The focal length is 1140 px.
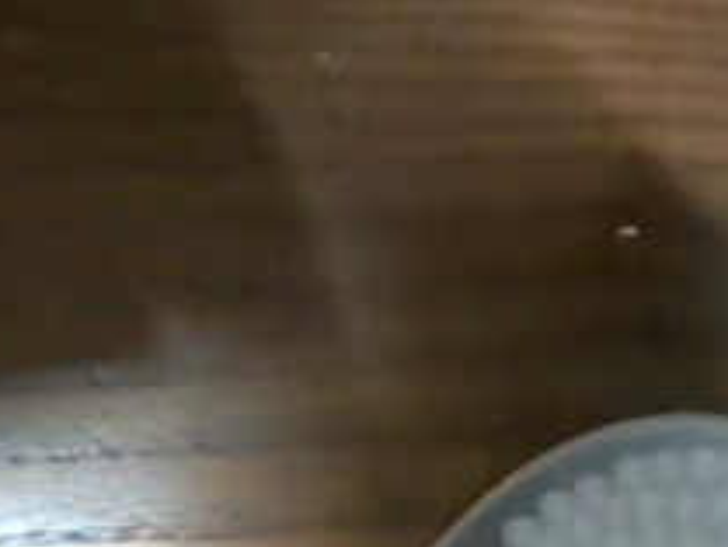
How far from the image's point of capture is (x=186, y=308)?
117mm

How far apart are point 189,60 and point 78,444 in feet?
0.132

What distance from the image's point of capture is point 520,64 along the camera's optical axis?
127mm

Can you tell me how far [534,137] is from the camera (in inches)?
5.12

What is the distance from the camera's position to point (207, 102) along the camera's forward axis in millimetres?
112

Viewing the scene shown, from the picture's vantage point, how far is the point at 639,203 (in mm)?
139

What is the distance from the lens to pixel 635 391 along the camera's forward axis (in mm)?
146

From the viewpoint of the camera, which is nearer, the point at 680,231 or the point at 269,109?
the point at 269,109

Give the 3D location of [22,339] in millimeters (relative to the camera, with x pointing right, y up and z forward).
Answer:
(-33, -6, 110)

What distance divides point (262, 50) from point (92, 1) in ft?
0.058

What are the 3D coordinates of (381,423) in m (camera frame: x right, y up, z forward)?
(0.002, -0.017, 0.131)

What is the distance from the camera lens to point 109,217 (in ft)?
0.363

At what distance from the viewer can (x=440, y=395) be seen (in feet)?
0.437

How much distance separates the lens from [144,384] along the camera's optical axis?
11.7cm

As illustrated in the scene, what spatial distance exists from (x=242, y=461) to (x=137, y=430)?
1.3cm

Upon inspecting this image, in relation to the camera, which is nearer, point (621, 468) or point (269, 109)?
point (269, 109)

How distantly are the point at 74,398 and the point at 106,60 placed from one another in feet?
0.111

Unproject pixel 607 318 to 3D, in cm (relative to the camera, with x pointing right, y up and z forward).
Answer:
(3.0, -0.6, 14.2)

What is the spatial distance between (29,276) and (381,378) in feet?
0.136
